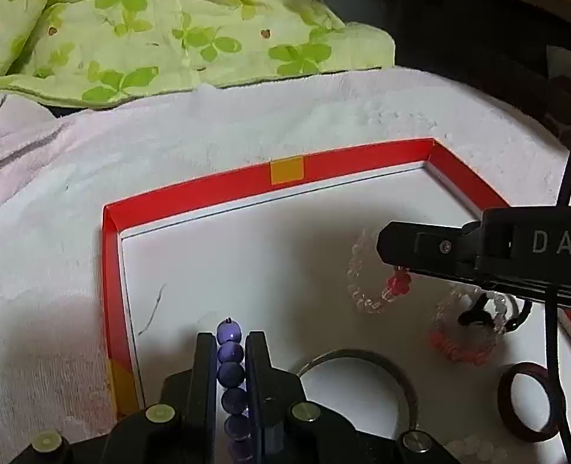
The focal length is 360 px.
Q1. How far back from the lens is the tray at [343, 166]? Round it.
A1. 27 cm

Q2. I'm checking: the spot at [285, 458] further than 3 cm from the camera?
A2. Yes

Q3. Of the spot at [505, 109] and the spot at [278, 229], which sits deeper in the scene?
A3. The spot at [505, 109]

